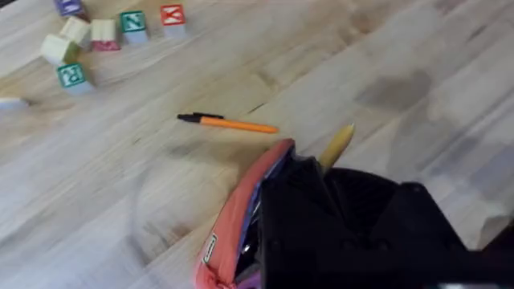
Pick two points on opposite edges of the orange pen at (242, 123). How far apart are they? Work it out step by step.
Real size ≈ 14.4 cm
Edges: (178, 115), (278, 129)
Size in the image = √((278 - 178)² + (129 - 115)²) = 101 px
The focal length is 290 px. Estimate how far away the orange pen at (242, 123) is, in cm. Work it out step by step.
Distance from the camera = focal length · real size / size in the image = 290 · 14.4 / 101 = 41.3 cm
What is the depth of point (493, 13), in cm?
52.1
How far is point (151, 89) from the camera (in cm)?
42.0
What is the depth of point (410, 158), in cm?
45.9
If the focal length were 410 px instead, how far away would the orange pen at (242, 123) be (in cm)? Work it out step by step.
Distance from the camera = focal length · real size / size in the image = 410 · 14.4 / 101 = 58.5 cm
